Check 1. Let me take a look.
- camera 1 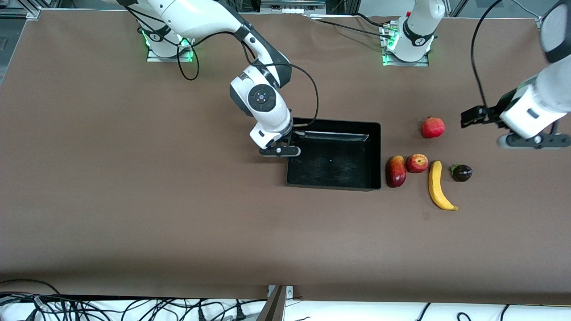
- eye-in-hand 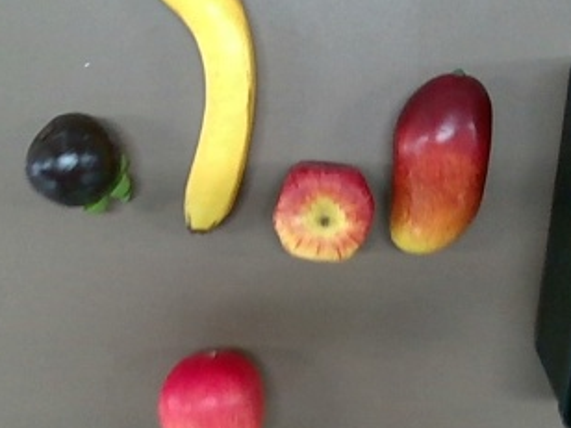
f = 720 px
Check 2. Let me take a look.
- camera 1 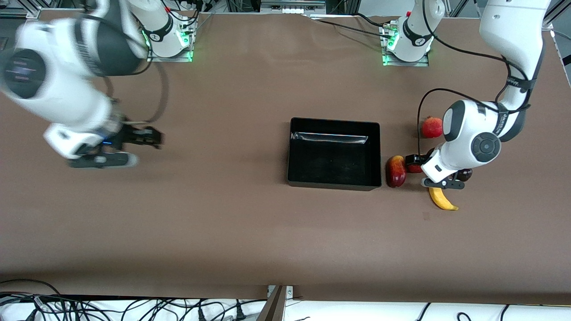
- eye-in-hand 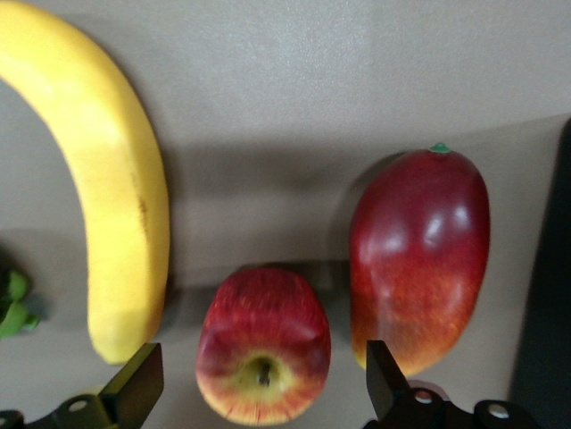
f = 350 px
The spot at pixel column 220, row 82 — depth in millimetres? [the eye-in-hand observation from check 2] The spot at pixel column 220, row 82 sits about 174 millimeters away.
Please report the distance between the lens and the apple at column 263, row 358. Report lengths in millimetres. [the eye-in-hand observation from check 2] The apple at column 263, row 358 sits about 157 millimeters away.
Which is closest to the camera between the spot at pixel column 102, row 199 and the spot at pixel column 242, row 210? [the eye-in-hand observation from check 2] The spot at pixel column 102, row 199 is closer to the camera.
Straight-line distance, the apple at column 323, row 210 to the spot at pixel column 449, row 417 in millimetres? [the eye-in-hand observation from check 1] 217 millimeters
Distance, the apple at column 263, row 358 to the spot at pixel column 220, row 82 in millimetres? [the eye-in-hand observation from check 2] 135 millimeters
